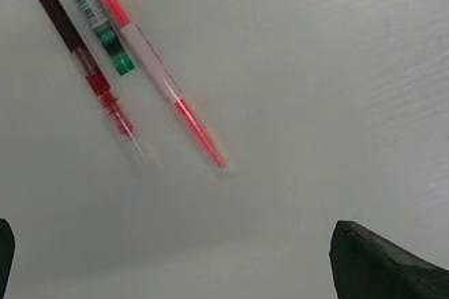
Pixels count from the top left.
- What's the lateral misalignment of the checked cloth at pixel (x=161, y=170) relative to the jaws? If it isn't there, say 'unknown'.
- unknown
- At which pixel can you see a pale red pen, and how far away, in millimeters? If it isn't there, say 'unknown'.
- (x=160, y=75), 288 mm
- Estimate the left/right move needed to align the gripper with the dark red pen at pixel (x=74, y=44). If it isn't there, say 'unknown'.
- It's 56 mm left.
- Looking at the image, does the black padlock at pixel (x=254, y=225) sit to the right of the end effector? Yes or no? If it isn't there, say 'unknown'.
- unknown
